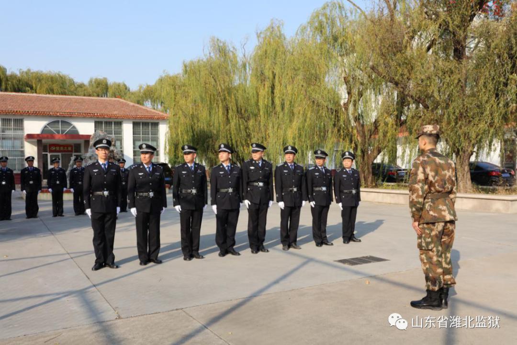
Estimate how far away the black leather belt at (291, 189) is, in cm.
815.6
